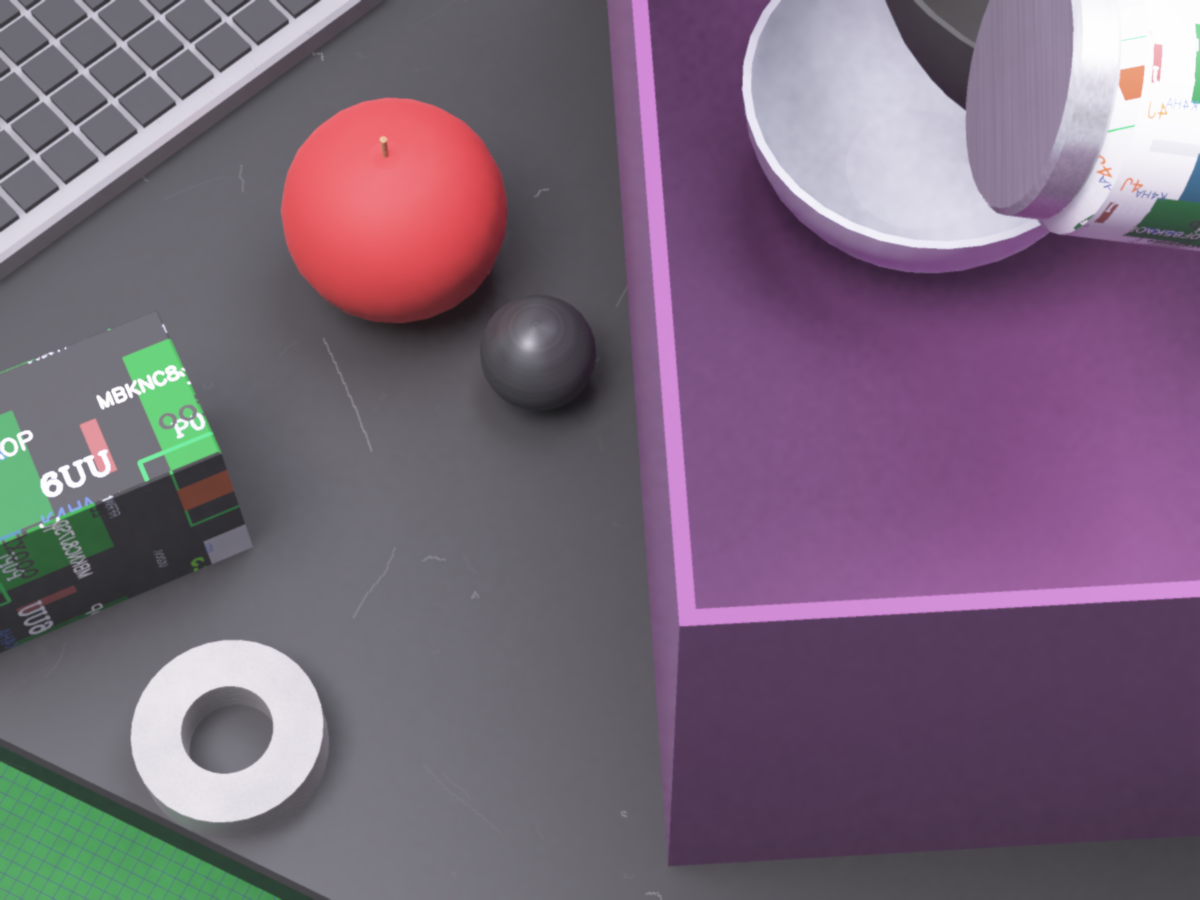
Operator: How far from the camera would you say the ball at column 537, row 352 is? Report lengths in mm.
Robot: 901
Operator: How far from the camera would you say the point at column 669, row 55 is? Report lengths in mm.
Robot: 1002
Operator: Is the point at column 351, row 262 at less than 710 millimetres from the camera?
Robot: no
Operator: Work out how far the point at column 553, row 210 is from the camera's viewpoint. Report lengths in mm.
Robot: 974
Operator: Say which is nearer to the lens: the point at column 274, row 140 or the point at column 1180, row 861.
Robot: point at column 1180, row 861
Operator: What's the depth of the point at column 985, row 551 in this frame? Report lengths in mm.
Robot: 906
